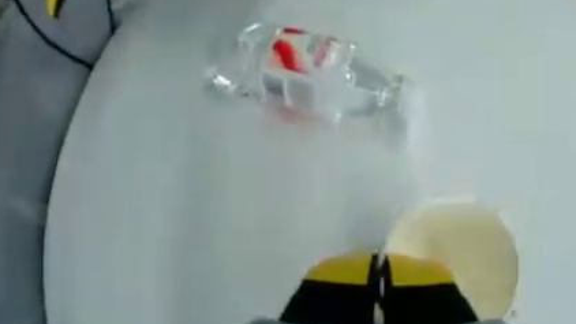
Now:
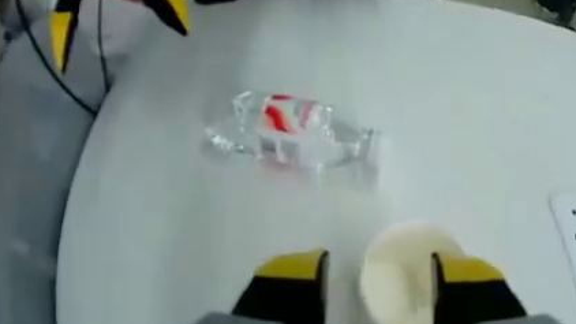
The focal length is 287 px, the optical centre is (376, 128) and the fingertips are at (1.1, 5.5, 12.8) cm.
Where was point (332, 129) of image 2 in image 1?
[353, 71]
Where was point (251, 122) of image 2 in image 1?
[258, 59]
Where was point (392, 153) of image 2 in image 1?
[425, 107]
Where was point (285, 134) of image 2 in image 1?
[298, 75]
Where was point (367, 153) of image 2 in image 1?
[396, 104]
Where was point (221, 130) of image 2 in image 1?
[225, 70]
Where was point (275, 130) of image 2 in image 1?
[285, 70]
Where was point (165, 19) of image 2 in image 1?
out of view
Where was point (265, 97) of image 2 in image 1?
[275, 30]
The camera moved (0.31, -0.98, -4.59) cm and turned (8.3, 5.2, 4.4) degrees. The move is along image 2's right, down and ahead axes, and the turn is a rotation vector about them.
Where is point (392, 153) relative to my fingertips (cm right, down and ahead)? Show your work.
In image 1: (425, 107)
Lens distortion: small
With the camera's turn undone = (425, 107) rotated by (-8.3, -5.2, -4.4) degrees = (398, 146)
Parallax in y = 146 - 153 = -7 px, too small to triangulate
Depth: about 29.5 cm
Right of the camera = (x - centre x) * depth / focal length = (392 - 376) * 29.5 / 287 = 1.6 cm
Down from the camera = (y - centre y) * depth / focal length = (153 - 128) * 29.5 / 287 = 2.6 cm
From the fingertips = (right, down, depth) - fingertips = (1.6, 2.6, 29.5) - (1.1, 5.5, 12.8) = (0.5, -2.9, 16.7) cm
If I closed now, would that point be between the fingertips? no
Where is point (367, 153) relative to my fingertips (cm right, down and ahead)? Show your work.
In image 1: (396, 104)
Lens distortion: small
With the camera's turn undone = (396, 104) rotated by (-8.3, -5.2, -4.4) degrees = (370, 145)
Parallax in y = 145 - 153 = -8 px, too small to triangulate
Depth: about 24.8 cm
Right of the camera = (x - centre x) * depth / focal length = (367 - 376) * 24.8 / 287 = -0.8 cm
Down from the camera = (y - centre y) * depth / focal length = (153 - 128) * 24.8 / 287 = 2.2 cm
From the fingertips = (right, down, depth) - fingertips = (-0.8, 2.2, 24.8) - (1.1, 5.5, 12.8) = (-1.9, -3.3, 12.0) cm
If I closed now, would that point be between the fingertips? no
